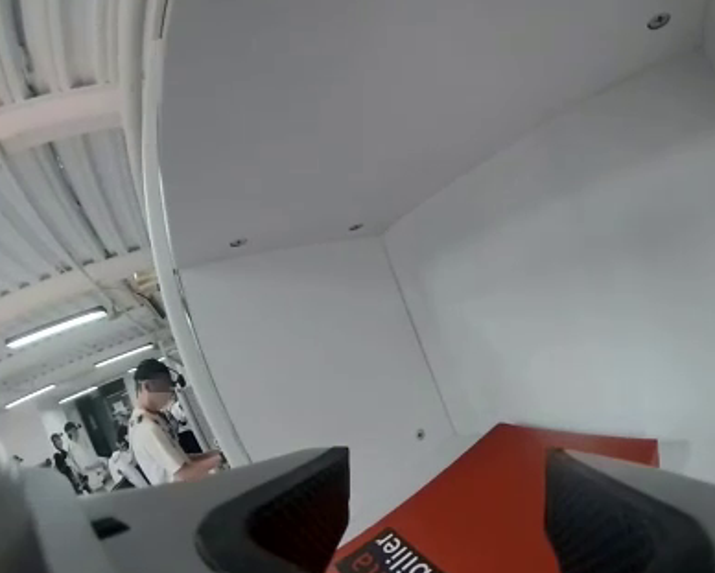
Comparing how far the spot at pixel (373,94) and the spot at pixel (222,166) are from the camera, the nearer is the spot at pixel (373,94).
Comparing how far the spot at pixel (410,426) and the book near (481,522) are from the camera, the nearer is the book near (481,522).
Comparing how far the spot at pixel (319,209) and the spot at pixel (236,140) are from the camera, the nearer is the spot at pixel (236,140).
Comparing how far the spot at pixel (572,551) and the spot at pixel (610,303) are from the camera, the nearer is the spot at pixel (572,551).
